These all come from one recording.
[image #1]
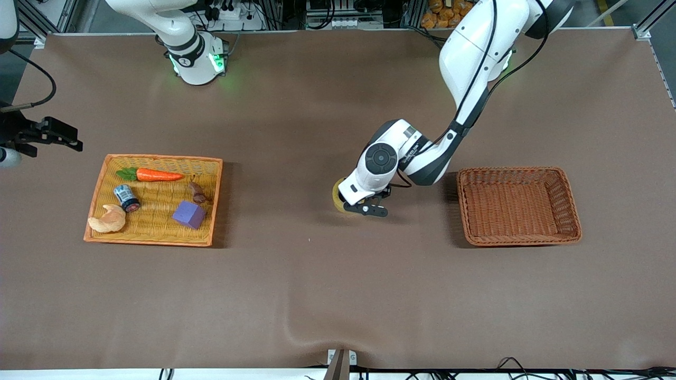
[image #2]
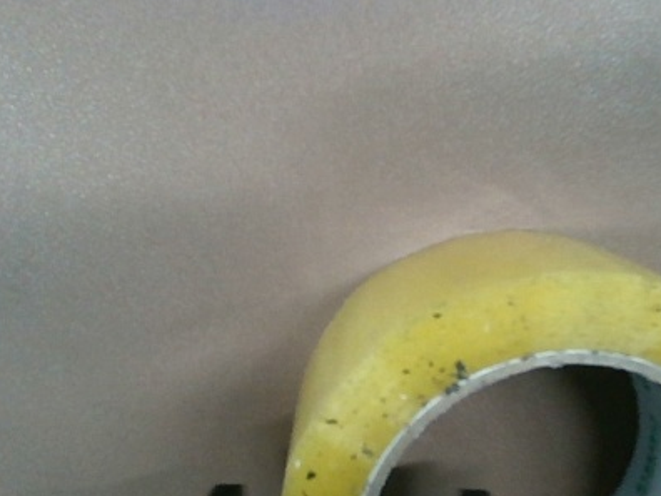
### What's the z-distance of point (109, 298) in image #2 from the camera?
156 mm.

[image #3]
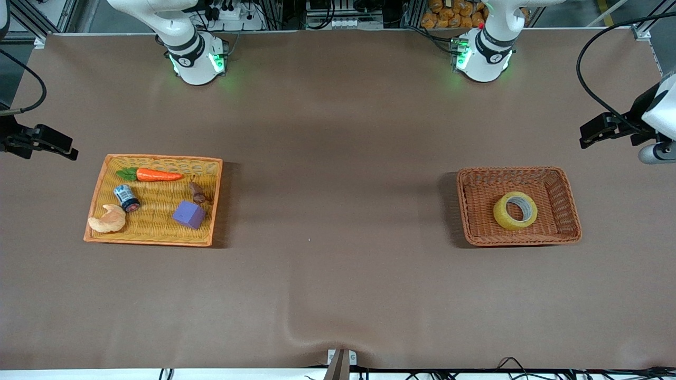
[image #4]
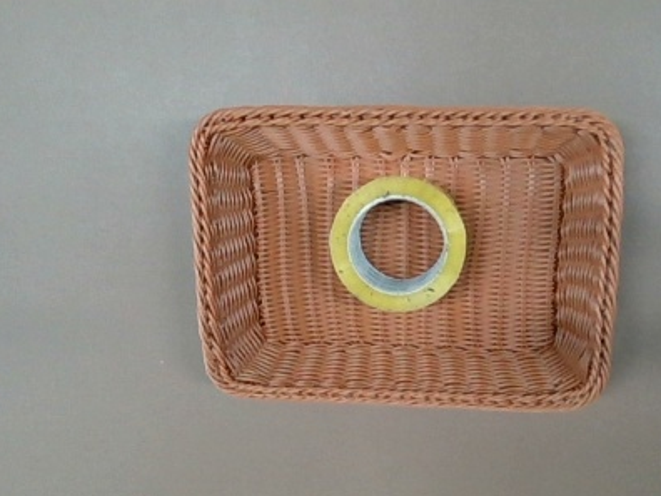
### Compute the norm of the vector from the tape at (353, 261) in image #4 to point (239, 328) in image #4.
128 mm.

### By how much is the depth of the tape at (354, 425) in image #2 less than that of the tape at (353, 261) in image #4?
435 mm.

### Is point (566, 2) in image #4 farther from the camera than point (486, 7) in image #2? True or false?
True.

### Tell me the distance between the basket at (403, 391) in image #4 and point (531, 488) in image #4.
177 mm.

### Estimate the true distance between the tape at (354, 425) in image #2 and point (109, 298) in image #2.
73 mm.

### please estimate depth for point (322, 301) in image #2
155 mm.

